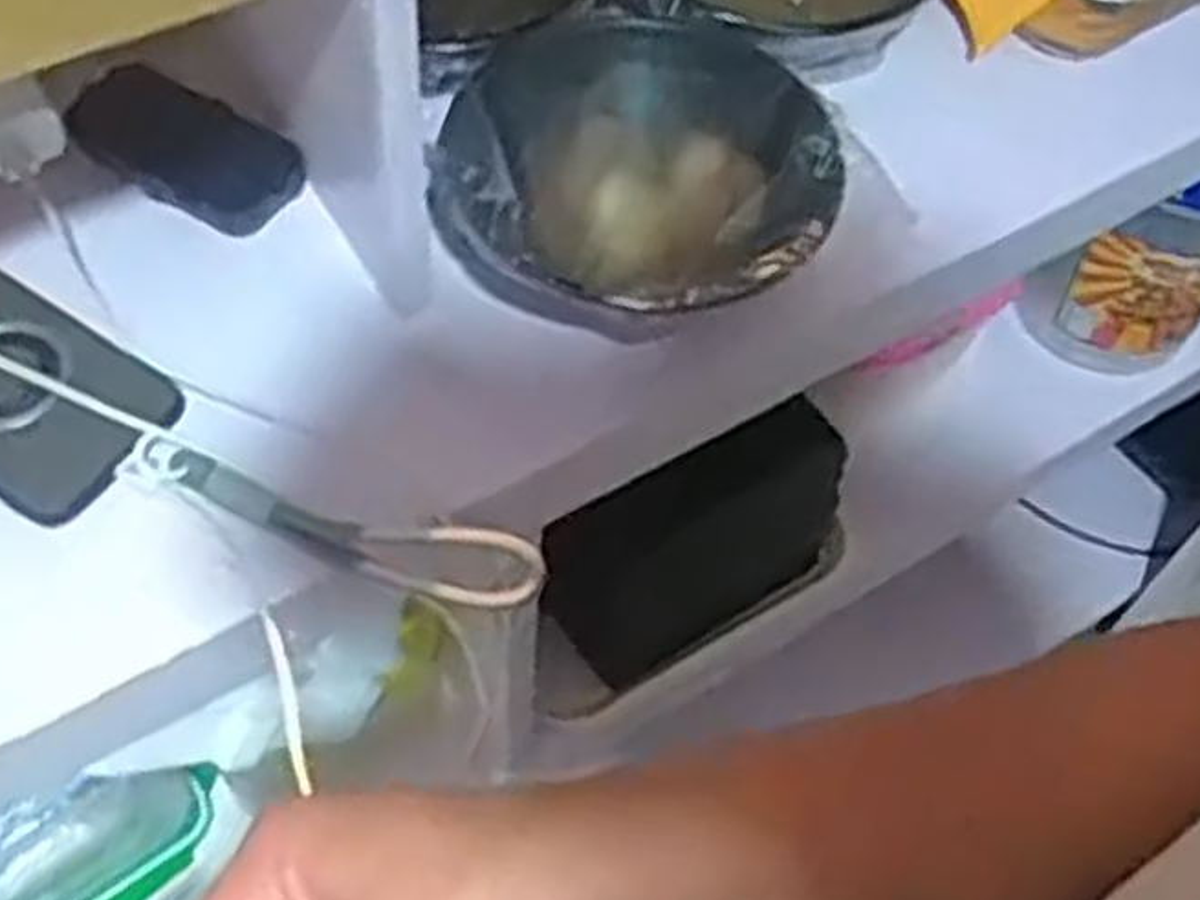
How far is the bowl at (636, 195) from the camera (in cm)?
64.4
